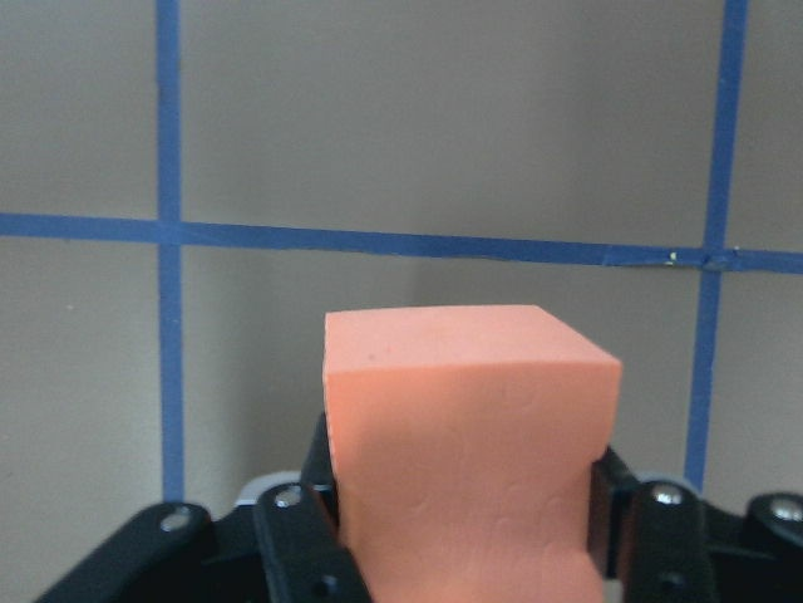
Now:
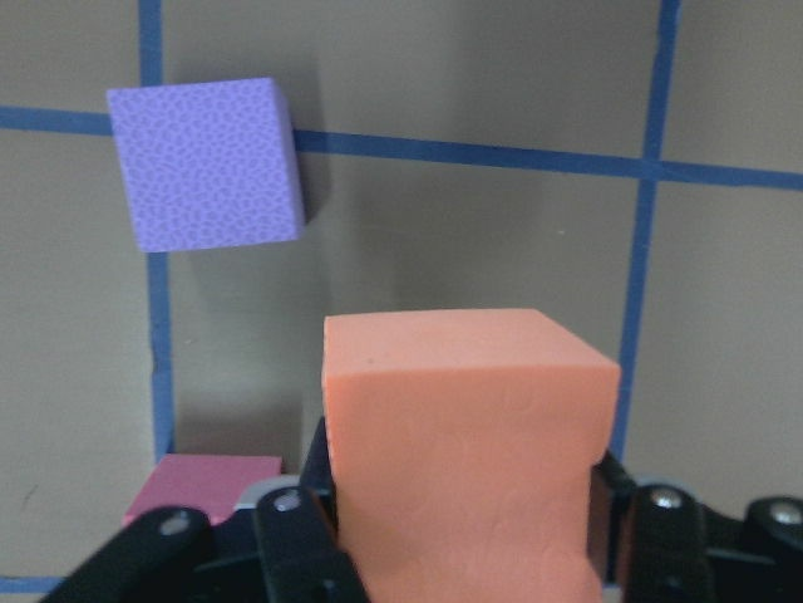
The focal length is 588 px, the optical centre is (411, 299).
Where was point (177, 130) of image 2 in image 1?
out of view
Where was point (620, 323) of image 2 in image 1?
[159, 405]
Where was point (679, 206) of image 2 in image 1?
[211, 267]
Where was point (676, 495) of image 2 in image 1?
on the gripper
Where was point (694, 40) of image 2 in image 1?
[200, 83]
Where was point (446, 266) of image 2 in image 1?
out of view
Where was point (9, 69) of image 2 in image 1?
out of view
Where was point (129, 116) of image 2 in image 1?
out of view
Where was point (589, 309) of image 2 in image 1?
[118, 389]
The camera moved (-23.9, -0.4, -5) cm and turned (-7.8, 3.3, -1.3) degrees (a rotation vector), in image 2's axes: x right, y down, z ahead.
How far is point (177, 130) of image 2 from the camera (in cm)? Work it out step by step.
Match in image 1: out of view, so can't triangulate
Estimated depth ≈ 20.7 cm
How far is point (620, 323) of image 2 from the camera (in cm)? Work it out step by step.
Match in image 1: (159, 405)
Lens distortion: small
With the camera's turn undone = (159, 405) rotated by (7.8, -3.3, 1.3) degrees = (120, 319)
Disparity in x = 120 − 620 = -500 px
Pixels from centre = 120 − 411 = -291 px
Depth = (focal length × move right − pixels from centre × move ahead) / disparity = (588 × (-23.9) − (-291) × (-5)) / (-500) = (-14053.2 − 1455) / (-500) = -15508.2 / (-500) = 31.0 cm
